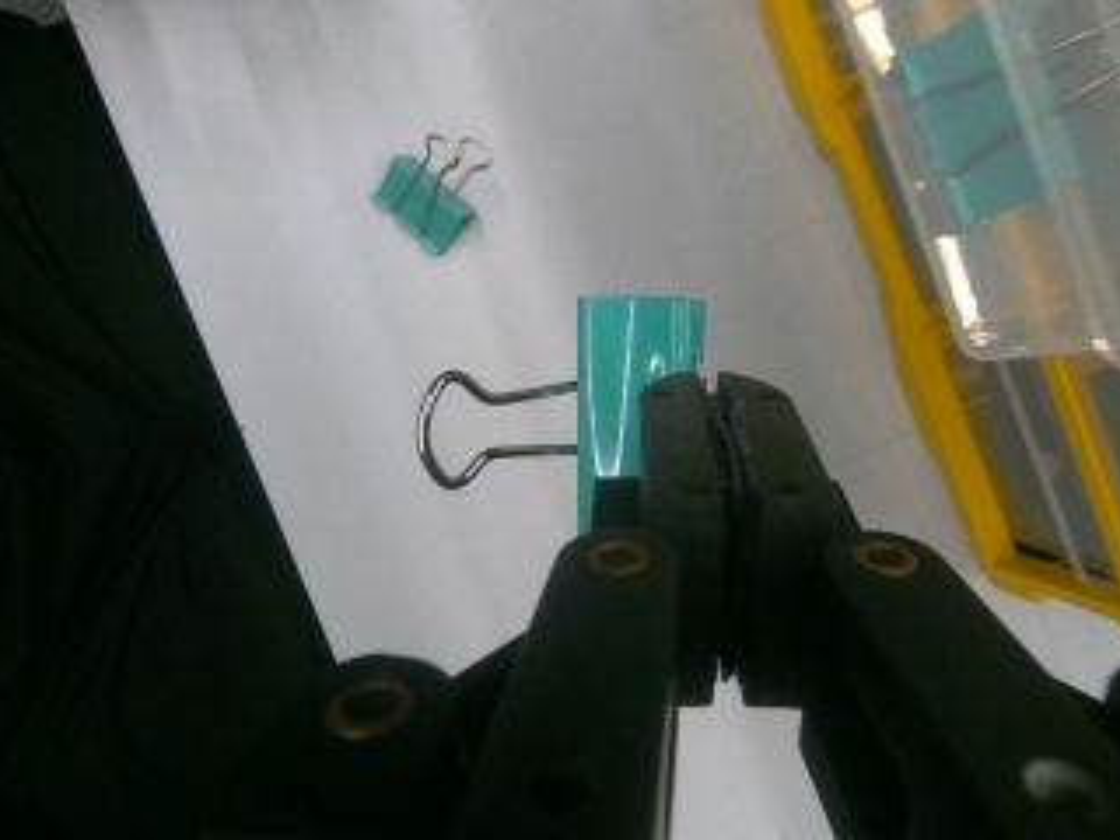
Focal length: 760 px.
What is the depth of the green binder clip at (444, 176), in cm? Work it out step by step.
Real size ≈ 5.4 cm
Edge pixels: (403, 222), (476, 142)
Size in pixels = √((476 − 403)² + (222 − 142)²) = 108 px
Distance = focal length × real size ÷ size in pixels = 760 × 5.4 ÷ 108 = 38.0 cm
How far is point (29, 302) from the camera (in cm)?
41.7
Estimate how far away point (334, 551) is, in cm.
36.9
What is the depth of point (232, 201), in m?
0.359
